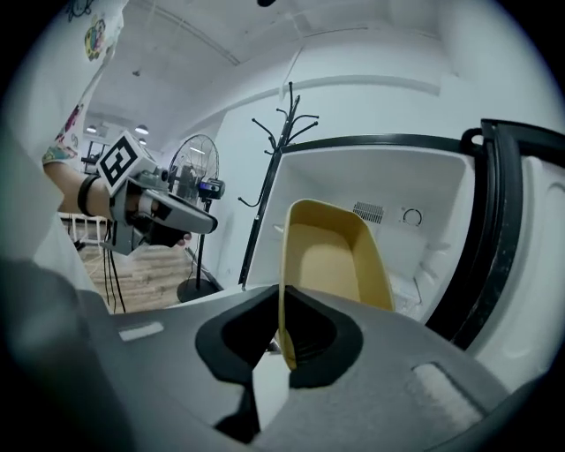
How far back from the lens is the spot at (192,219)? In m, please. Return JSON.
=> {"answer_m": 0.140}
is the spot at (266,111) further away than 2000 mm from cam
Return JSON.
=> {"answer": false}
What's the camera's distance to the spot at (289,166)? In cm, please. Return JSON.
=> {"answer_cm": 35.4}
